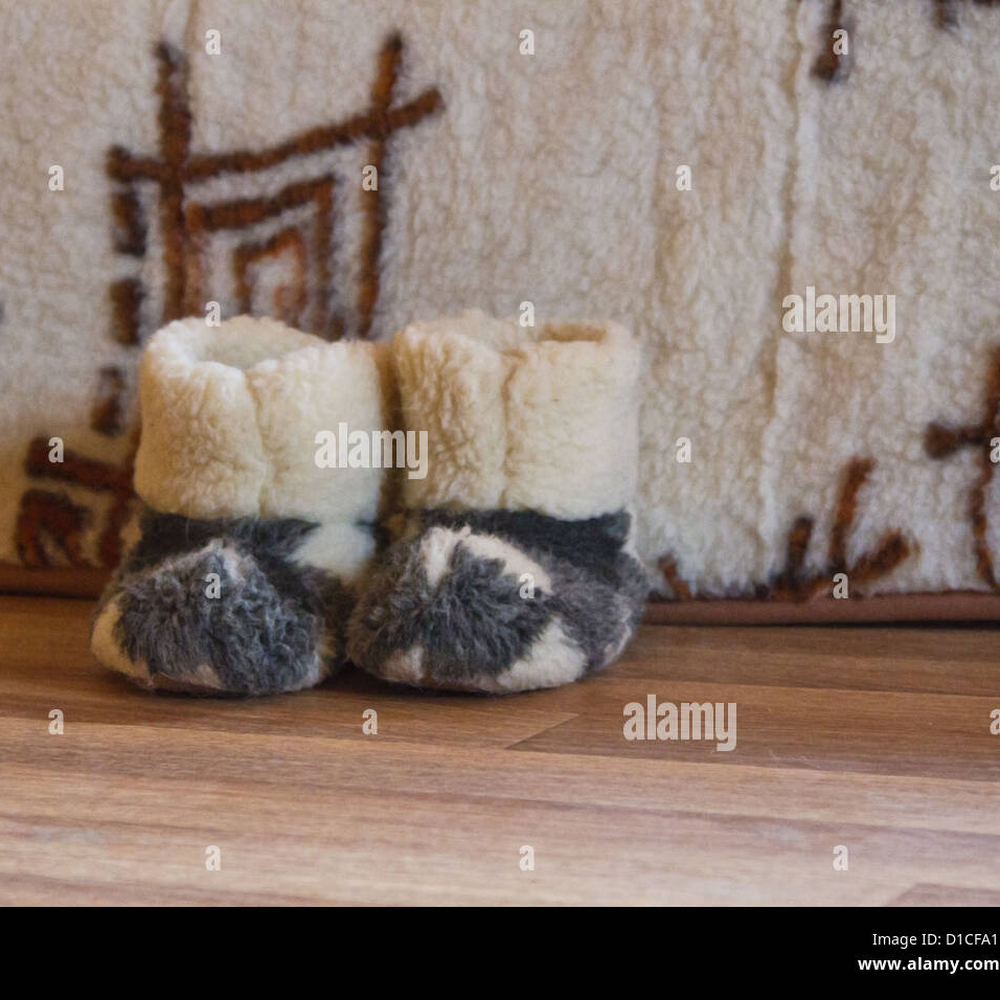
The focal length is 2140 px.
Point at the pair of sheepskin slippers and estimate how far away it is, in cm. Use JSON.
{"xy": [379, 509], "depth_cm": 75.4}
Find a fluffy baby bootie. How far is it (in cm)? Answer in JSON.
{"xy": [508, 510], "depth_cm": 72.6}
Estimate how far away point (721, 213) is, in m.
0.808
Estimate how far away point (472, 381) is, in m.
0.722
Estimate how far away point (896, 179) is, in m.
0.794
